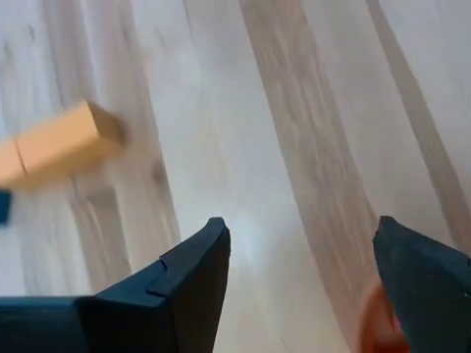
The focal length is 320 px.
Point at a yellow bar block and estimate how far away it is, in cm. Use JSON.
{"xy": [65, 143], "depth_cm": 21.7}
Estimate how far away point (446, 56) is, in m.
0.22
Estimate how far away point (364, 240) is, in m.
0.21
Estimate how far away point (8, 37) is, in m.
0.27
